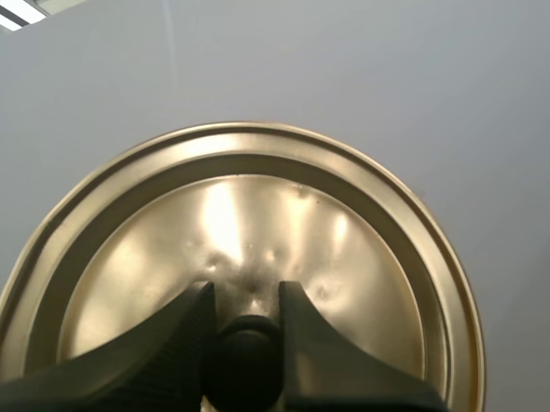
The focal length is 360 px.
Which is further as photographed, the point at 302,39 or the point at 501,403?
the point at 501,403

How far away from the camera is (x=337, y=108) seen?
1.163 feet

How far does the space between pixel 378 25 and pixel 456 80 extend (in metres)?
0.098

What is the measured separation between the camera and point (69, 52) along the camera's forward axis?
1.112ft

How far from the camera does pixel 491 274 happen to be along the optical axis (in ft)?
1.373

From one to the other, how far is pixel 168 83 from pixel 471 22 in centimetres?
30.7

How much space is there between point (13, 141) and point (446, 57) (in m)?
0.417

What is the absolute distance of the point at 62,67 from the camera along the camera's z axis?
0.338 m

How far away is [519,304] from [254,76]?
0.414 meters

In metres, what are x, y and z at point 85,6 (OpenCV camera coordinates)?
(-0.173, -0.183, 0.333)

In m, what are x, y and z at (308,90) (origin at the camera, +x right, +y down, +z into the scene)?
(0.032, -0.111, 0.349)

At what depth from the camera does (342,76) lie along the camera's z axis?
1.143 feet

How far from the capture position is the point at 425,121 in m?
0.368

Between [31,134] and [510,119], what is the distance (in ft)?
1.566

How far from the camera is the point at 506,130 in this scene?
1.255 feet

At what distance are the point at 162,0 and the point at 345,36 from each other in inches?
6.98

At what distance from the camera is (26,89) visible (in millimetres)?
332

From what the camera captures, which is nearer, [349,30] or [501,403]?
[349,30]

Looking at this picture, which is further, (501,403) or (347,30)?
(501,403)

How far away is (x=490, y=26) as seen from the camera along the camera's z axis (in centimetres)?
36.1

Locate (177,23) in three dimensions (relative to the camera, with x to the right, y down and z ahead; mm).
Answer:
(-93, -174, 345)
